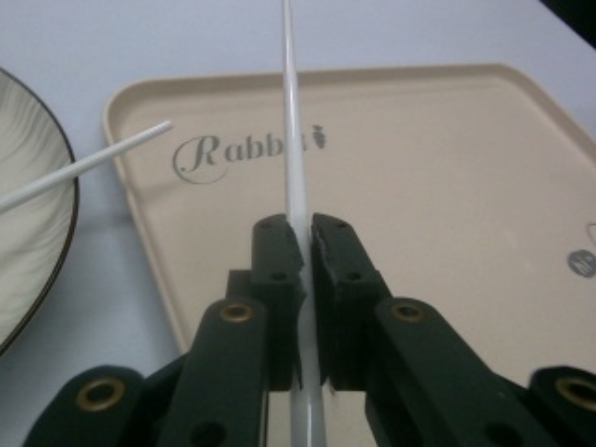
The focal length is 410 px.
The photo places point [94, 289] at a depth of 15.8 cm.
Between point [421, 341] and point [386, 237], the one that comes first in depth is point [421, 341].
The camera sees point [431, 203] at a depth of 25.9 cm.
